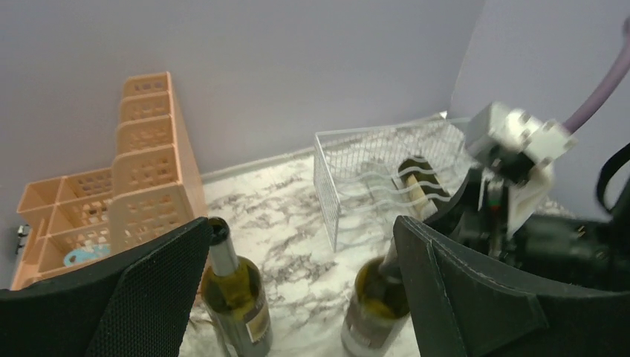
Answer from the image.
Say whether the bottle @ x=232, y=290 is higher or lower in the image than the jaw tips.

The bottle @ x=232, y=290 is lower in the image.

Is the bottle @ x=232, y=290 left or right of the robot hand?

Left, as far as I can tell.

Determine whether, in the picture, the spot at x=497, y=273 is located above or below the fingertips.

The spot at x=497, y=273 appears below the fingertips in the picture.

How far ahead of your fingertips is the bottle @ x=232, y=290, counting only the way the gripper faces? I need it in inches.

Around 2.3in to go.

